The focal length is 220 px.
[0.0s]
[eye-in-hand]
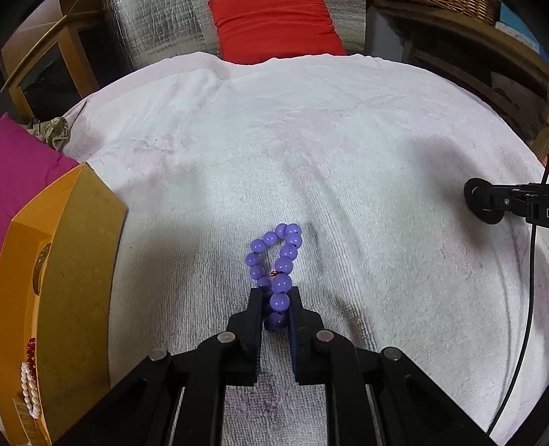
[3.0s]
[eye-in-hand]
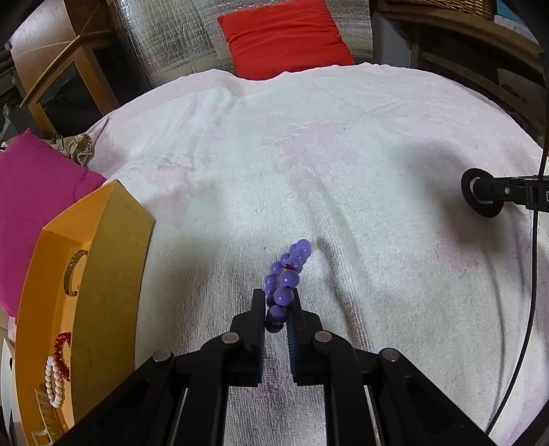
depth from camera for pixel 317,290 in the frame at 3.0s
0.136 m.

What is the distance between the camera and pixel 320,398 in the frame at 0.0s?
0.083 m.

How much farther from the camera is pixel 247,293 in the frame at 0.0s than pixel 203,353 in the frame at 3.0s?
0.059 m.

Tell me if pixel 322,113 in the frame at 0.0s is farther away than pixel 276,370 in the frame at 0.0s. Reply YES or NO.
YES.

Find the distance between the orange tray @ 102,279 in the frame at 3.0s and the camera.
0.122 m.

